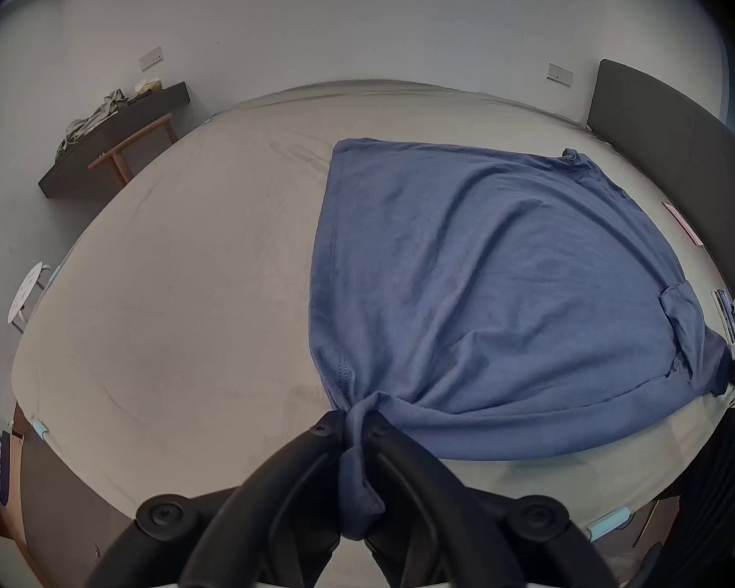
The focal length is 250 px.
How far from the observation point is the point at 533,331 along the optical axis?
0.181 meters

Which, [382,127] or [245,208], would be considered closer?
[245,208]

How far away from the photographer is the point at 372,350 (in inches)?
6.80

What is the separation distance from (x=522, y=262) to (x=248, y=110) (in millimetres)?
1088

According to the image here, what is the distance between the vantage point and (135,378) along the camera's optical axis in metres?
0.162

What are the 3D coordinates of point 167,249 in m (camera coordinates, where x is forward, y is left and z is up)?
(0.263, 0.262, 0.062)

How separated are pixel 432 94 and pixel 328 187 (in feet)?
2.832

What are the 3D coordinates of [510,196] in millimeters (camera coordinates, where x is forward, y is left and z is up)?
(292, -191, 130)

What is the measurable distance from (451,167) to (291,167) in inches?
10.03

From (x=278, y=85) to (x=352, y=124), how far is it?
2.947 feet

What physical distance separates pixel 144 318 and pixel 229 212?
0.585ft

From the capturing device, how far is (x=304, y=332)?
0.634 feet

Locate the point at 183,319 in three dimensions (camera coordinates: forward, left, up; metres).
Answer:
(0.201, 0.176, -0.023)

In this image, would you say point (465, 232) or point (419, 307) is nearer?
point (419, 307)

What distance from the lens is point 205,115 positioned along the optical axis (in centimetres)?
100.5

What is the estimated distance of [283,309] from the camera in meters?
0.206

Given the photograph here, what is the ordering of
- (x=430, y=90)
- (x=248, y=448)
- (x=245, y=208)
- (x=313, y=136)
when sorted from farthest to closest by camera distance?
(x=430, y=90), (x=313, y=136), (x=245, y=208), (x=248, y=448)

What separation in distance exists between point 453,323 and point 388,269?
0.077m

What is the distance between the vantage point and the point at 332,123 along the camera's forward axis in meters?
0.515

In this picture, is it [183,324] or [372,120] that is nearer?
[183,324]

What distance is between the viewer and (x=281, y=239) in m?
0.259

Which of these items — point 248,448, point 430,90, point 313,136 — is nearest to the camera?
point 248,448

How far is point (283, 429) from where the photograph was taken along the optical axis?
5.85 inches
